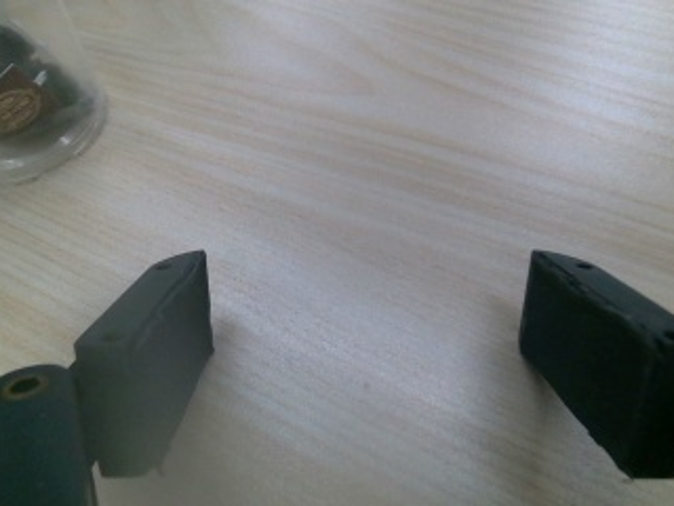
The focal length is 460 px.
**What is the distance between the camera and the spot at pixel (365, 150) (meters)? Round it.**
0.14 m.

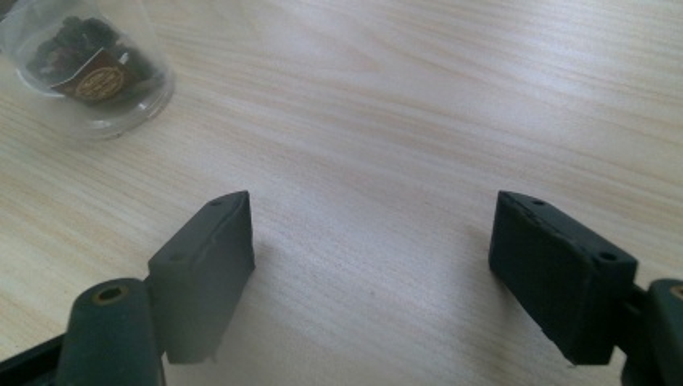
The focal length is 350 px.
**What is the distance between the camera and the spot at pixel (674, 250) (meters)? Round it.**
0.11 m.

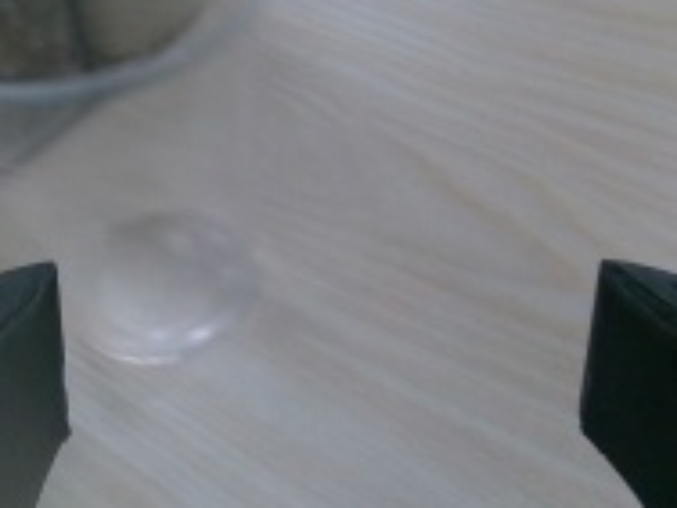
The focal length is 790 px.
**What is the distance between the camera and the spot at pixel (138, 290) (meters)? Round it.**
0.20 m.

